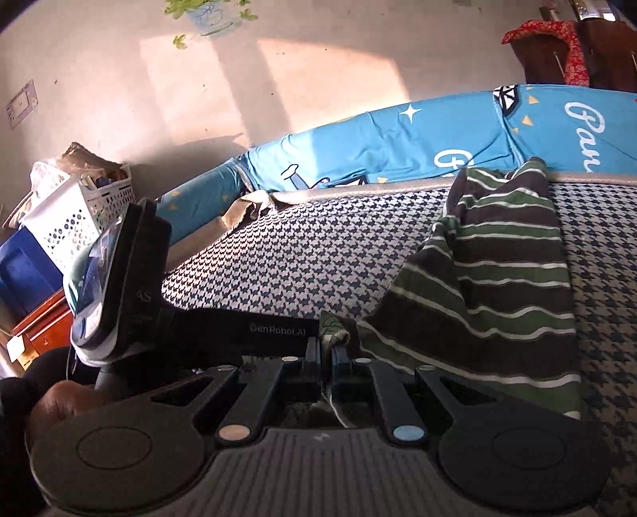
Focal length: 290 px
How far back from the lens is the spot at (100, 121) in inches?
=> 28.2 inches
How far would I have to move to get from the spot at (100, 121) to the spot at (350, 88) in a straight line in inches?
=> 36.5 inches
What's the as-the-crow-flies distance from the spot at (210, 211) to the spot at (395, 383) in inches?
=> 28.5 inches
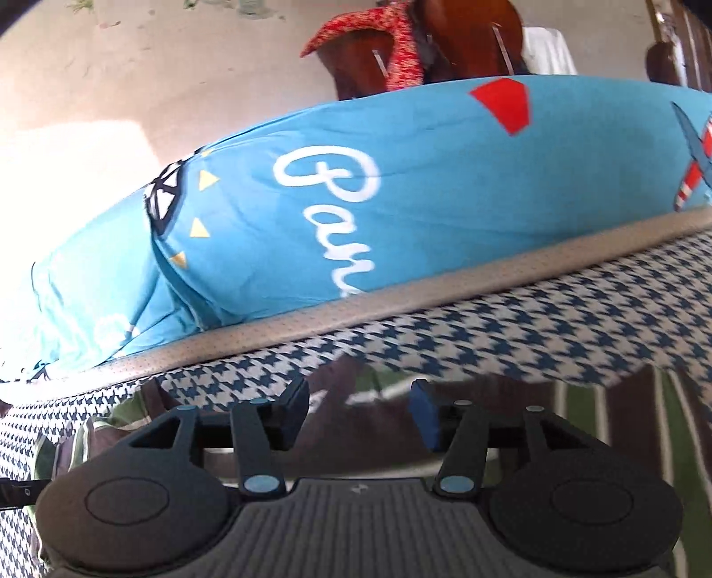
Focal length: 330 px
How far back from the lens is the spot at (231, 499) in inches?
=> 2.0 inches
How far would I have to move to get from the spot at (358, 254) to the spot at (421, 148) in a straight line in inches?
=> 4.1 inches
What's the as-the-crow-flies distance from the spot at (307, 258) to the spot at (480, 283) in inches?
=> 5.7 inches
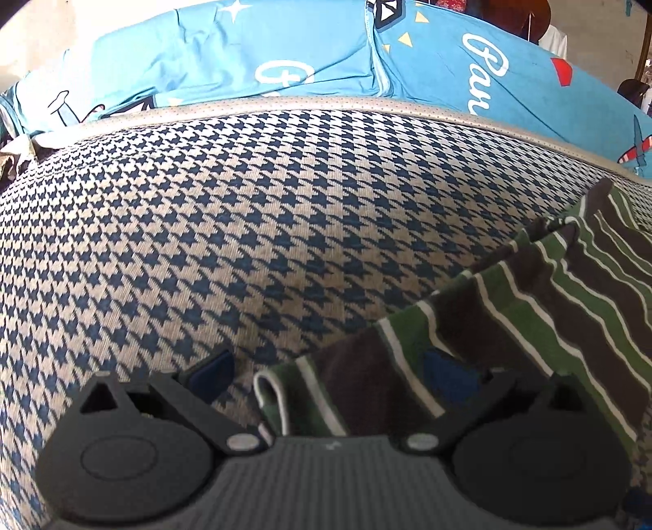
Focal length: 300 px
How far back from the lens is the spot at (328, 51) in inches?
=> 16.5 inches
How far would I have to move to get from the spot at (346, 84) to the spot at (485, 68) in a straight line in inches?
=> 10.7 inches
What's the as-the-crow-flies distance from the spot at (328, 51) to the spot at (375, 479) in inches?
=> 22.6 inches
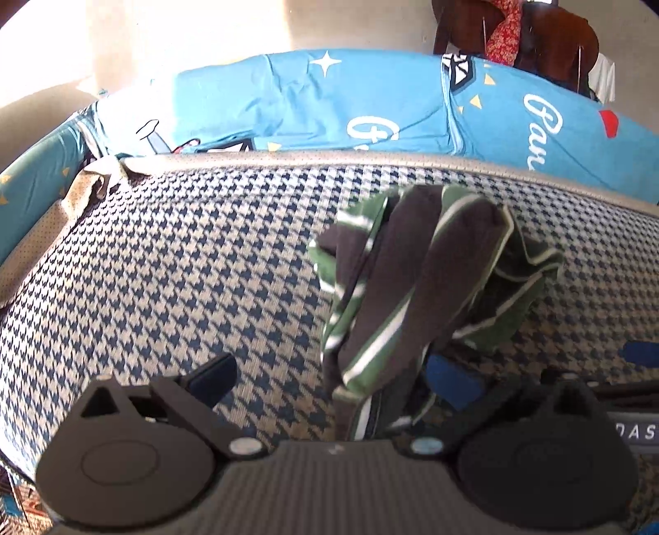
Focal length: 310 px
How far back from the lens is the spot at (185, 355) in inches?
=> 9.7 inches
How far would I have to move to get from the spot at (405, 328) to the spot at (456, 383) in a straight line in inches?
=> 2.7 inches
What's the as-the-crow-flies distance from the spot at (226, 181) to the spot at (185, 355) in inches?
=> 10.9 inches
